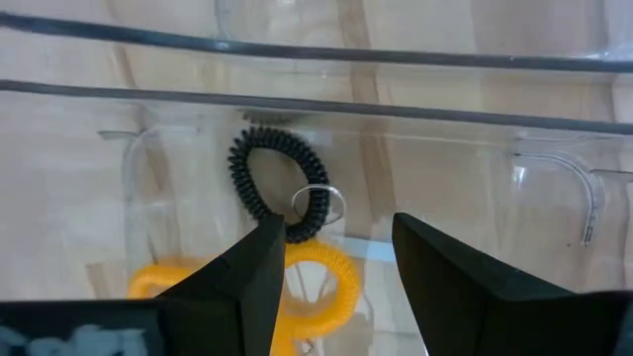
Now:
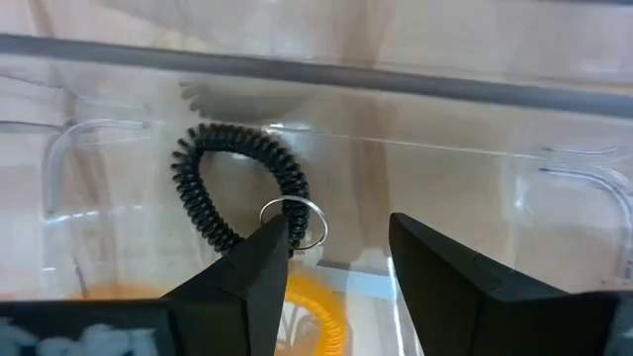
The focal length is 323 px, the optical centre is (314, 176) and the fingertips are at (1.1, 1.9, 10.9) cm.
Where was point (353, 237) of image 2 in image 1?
[365, 211]
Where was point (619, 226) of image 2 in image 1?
[581, 199]
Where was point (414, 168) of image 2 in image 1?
[412, 156]
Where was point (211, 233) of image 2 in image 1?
[255, 211]
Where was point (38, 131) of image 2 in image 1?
[119, 136]
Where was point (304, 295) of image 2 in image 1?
[327, 260]
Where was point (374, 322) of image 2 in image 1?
[387, 284]
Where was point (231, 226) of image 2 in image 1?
[270, 207]
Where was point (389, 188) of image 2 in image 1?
[392, 171]
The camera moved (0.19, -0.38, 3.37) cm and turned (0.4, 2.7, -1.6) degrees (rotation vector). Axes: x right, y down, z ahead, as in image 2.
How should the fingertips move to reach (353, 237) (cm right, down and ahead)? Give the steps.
Same point in image 1: (365, 211)
Lens distortion: small, but the parallax is too slight for a reliable depth
Estimated depth ≈ 12.5 cm
Right of the camera = (x - centre x) × depth / focal length = (353 - 314) × 12.5 / 323 = 1.5 cm
Down from the camera = (y - centre y) × depth / focal length = (237 - 176) × 12.5 / 323 = 2.4 cm
Offset = (right, down, depth) - fingertips = (1.5, 2.4, 12.5) - (1.1, 1.9, 10.9) = (0.4, 0.5, 1.6) cm
Between the fingers? maybe
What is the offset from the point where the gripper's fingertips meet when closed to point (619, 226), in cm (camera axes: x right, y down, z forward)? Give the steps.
Same point in image 1: (581, 199)
Lens distortion: small
With the camera's turn undone = (581, 199) rotated by (-0.4, -2.7, 1.6) degrees = (556, 207)
Parallax in x = 556 - 619 = -63 px
Pixels from centre = 556 - 314 = 242 px
Depth = (focal length × move right - pixels from centre × move ahead) / parallax = (323 × 0.19 - 242 × 3.37) / (-63) = (61.37 - 815.54) / (-63) = -754.17 / (-63) = 12.0 cm
Right of the camera ≈ 11.5 cm
Down from the camera ≈ 1.9 cm
Offset = (right, down, depth) - fingertips = (11.5, 1.9, 12.0) - (1.1, 1.9, 10.9) = (10.4, 0.0, 1.1) cm
Between the fingers? no
